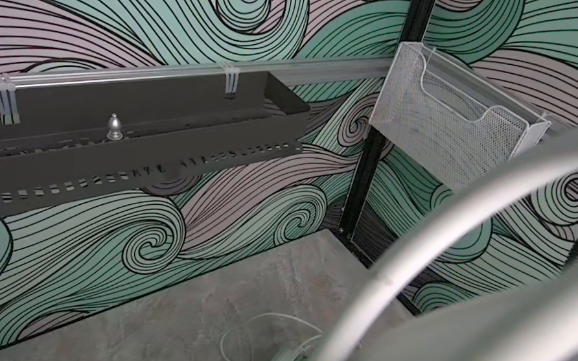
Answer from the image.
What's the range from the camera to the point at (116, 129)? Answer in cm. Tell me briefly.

From the viewpoint of this photo, the point at (116, 129) is 48.3 cm away.

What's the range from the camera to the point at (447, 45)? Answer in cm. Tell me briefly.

From the viewpoint of this photo, the point at (447, 45) is 81.2 cm away.

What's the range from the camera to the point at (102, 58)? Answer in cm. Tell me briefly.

From the viewpoint of this photo, the point at (102, 58) is 55.9 cm away.

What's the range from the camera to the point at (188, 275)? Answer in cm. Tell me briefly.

From the viewpoint of this photo, the point at (188, 275) is 84.4 cm away.

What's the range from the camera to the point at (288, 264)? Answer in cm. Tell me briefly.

From the viewpoint of this photo, the point at (288, 264) is 92.1 cm away.

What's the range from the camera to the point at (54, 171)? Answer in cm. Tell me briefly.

From the viewpoint of this photo, the point at (54, 171) is 42.3 cm away.

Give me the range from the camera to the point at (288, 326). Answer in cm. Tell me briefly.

The distance between the lens and the point at (288, 326) is 79.2 cm.

